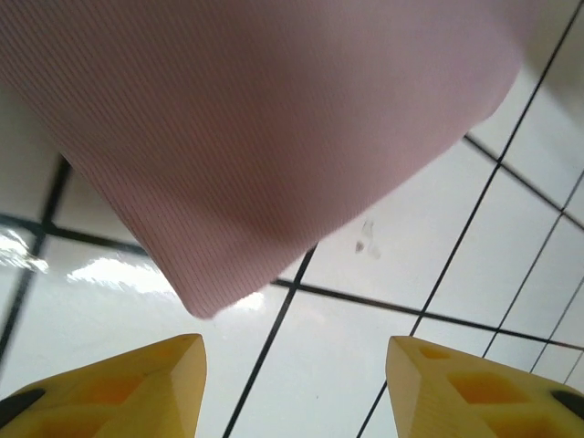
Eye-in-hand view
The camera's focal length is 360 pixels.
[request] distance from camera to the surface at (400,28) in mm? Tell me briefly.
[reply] Maybe 141 millimeters.
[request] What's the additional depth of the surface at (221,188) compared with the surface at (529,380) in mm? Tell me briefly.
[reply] Roughly 56 millimeters.
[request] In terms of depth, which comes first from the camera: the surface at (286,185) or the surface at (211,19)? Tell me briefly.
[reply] The surface at (211,19), I think.
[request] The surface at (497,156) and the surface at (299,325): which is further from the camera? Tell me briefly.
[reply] Looks like the surface at (497,156).
